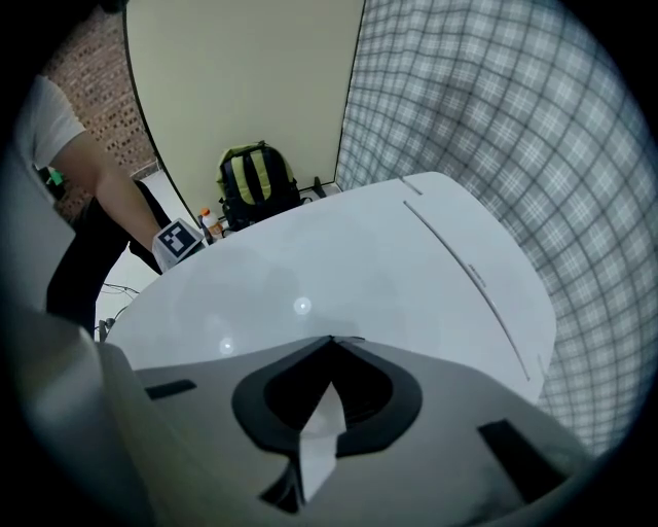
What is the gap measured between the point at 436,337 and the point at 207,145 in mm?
844

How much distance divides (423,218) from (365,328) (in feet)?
0.505

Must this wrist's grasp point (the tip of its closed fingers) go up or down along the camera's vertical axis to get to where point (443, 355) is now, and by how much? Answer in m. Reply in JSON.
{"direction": "down", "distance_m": 0.031}

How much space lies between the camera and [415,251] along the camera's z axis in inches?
6.00

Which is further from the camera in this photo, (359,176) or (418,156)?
(359,176)

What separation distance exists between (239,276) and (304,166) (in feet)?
2.708

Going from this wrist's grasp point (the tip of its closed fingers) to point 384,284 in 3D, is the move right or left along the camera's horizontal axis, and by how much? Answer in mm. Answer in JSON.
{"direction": "right", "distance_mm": 55}

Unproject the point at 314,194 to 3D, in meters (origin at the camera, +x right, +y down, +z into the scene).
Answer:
(-0.093, -0.390, 0.883)

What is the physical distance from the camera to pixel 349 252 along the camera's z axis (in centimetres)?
14.6

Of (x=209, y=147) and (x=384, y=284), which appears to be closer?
(x=384, y=284)

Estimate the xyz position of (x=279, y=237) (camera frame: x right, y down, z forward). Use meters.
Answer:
(-0.050, -0.022, 0.149)

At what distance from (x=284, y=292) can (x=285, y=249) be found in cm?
4.2

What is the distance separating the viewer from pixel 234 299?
0.383ft

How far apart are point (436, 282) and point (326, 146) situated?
0.870 m

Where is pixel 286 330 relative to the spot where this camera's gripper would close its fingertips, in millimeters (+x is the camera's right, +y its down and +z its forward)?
(-26, 1, 3)

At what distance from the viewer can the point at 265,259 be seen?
5.35 inches

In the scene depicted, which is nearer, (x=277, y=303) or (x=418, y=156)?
(x=277, y=303)

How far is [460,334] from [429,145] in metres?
0.474

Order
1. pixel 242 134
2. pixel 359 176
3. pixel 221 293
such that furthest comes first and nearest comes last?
pixel 359 176, pixel 242 134, pixel 221 293

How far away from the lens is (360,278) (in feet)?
0.440

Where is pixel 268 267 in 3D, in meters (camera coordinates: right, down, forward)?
(-0.054, 0.007, 0.133)

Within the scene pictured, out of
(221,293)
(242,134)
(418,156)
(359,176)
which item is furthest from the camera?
(359,176)

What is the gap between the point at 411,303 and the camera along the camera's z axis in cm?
12.6

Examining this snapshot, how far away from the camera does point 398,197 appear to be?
19.5cm

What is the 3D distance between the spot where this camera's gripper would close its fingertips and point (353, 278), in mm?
53

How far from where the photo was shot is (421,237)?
0.163 metres

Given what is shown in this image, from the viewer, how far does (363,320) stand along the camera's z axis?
4.62 inches
